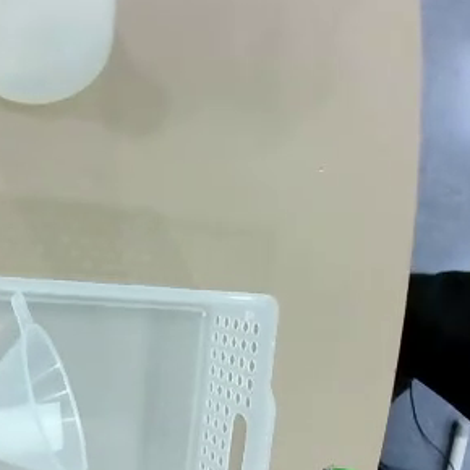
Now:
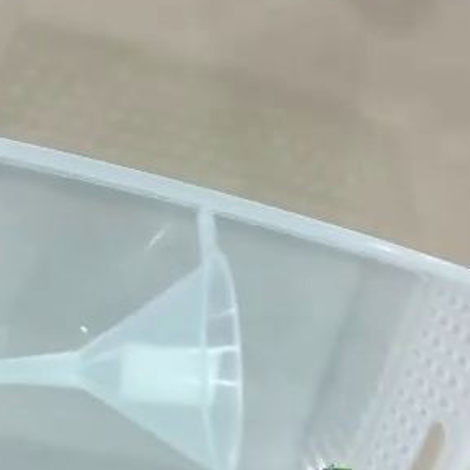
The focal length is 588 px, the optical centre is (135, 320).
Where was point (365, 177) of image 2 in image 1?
[137, 249]
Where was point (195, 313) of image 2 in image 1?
[32, 378]
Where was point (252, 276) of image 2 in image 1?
[68, 341]
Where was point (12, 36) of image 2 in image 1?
out of view
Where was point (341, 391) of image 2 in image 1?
[162, 415]
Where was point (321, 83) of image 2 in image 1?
[89, 189]
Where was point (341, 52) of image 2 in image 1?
[100, 162]
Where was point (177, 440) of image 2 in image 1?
out of view
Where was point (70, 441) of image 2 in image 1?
out of view
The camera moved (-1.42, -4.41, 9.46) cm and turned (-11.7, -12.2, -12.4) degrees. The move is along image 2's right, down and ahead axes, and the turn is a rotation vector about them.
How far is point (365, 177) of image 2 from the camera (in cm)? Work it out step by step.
Same point in image 1: (137, 249)
Lens distortion: too large to triangulate
Depth: about 27.9 cm
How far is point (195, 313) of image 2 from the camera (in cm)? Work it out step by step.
Same point in image 1: (32, 378)
Lens distortion: small
With the camera's turn undone = (32, 378) rotated by (11.7, 12.2, 12.4) degrees = (161, 248)
Disparity in y = 248 - 313 = -65 px
Pixels from centre = 248 - 320 = -72 px
Depth = (focal length * move down - pixels from centre * move ahead) / disparity = (588 * (-4.41) - (-72) * 9.46) / (-65) = (-2593.08 - (-681.12)) / (-65) = -1911.96 / (-65) = 29.4 cm
